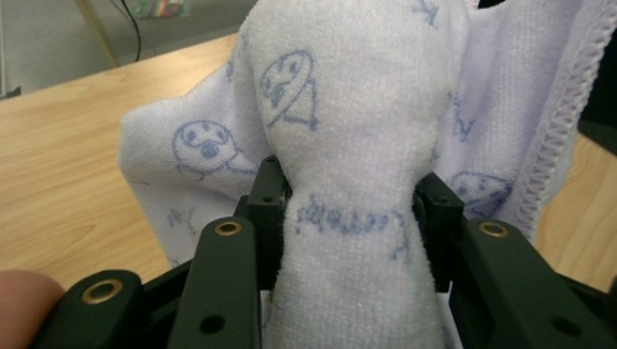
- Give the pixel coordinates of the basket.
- I can't tell, because I don't see any basket.
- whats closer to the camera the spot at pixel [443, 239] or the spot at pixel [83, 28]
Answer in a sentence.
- Measured from the camera, the closer of the spot at pixel [443, 239] and the spot at pixel [83, 28] is the spot at pixel [443, 239].
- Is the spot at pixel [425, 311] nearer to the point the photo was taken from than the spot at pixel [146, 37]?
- yes
